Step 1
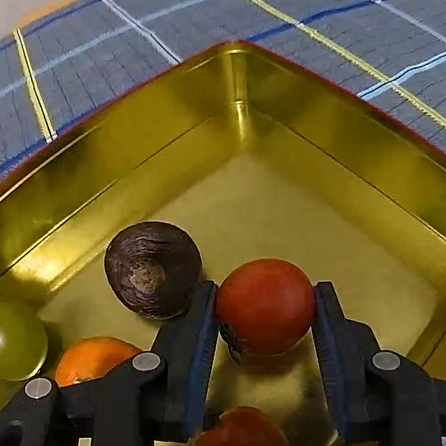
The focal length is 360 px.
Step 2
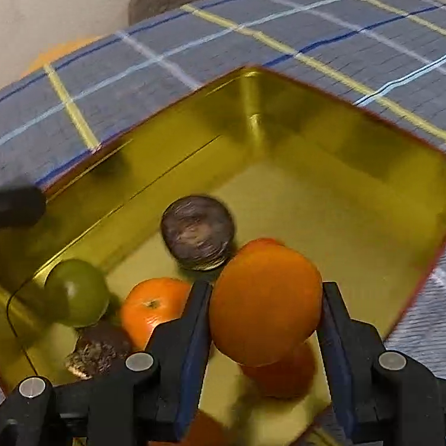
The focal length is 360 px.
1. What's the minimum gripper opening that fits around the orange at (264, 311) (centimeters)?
about 3.2cm
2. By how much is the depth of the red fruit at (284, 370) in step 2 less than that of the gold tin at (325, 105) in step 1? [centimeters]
3.8cm
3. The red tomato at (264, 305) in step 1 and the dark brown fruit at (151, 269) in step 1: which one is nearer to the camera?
the red tomato
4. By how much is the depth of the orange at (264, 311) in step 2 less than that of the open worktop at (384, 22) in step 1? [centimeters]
19.7cm
